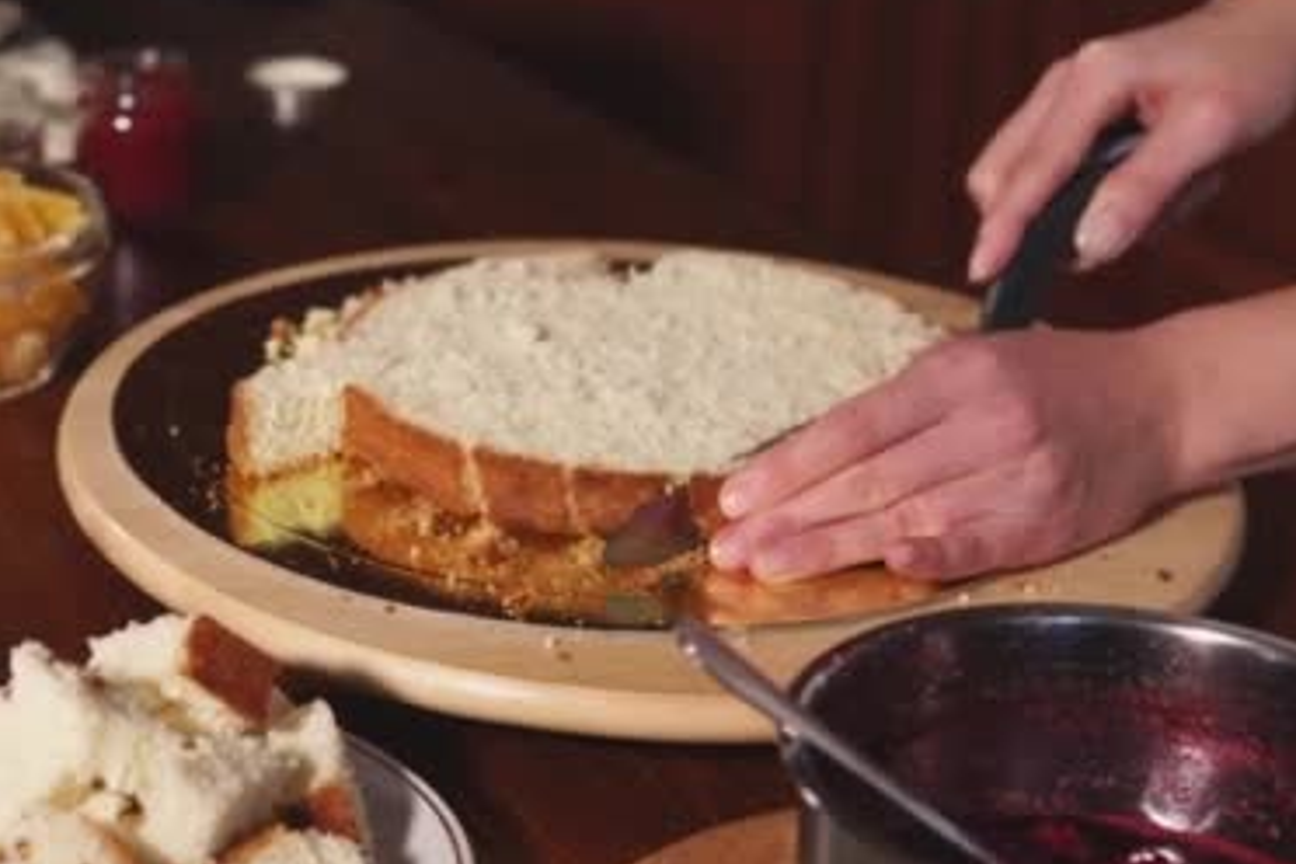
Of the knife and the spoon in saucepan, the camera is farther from the knife.
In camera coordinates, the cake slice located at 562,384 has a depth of 1.26 m.
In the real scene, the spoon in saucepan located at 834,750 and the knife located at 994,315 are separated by 0.36 m, point to point.
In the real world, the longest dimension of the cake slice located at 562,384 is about 0.24 m.
